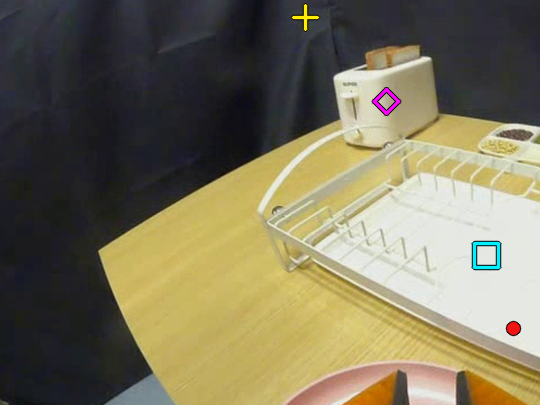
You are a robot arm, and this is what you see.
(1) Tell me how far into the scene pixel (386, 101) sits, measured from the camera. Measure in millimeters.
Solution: 585
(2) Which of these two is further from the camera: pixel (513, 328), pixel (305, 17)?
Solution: pixel (305, 17)
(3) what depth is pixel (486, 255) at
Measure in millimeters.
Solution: 321
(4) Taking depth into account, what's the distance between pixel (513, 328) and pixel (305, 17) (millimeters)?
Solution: 1056
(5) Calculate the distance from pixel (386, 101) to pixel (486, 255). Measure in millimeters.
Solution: 370
